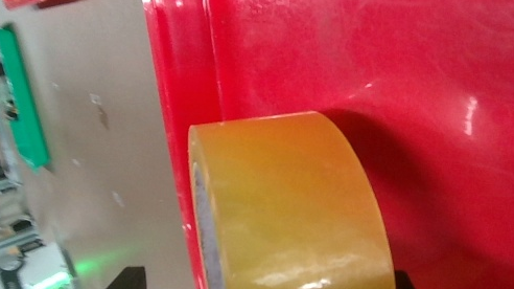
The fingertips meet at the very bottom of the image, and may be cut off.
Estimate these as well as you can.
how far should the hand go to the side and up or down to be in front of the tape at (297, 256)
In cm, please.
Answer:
Right: 1.1 cm, then up: 3.1 cm
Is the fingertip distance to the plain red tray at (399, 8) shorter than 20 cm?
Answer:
Yes
